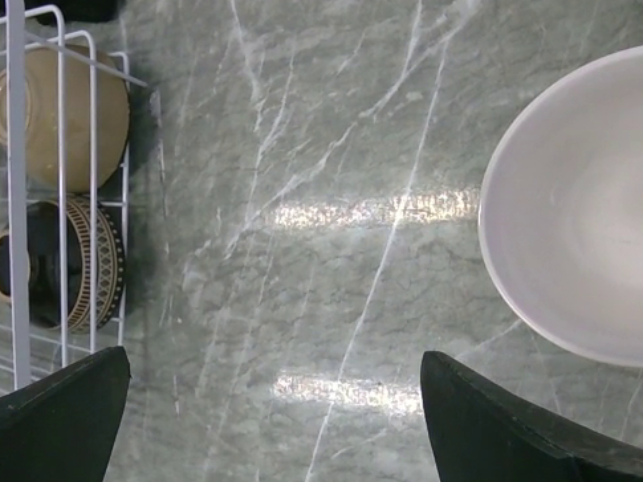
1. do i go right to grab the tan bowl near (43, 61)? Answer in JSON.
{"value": false}
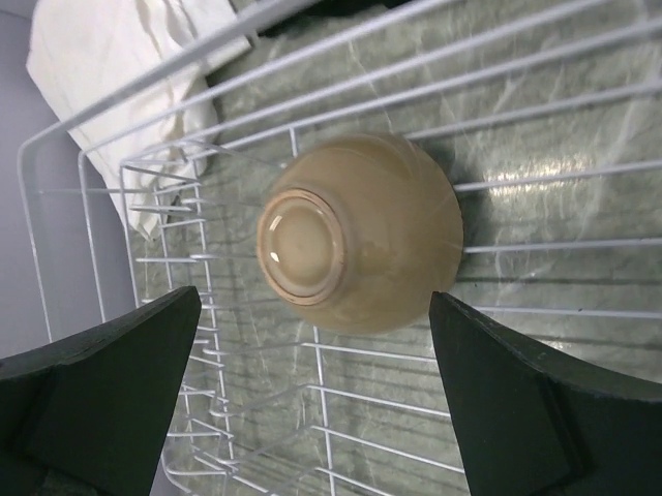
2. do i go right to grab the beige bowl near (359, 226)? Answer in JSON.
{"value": true}
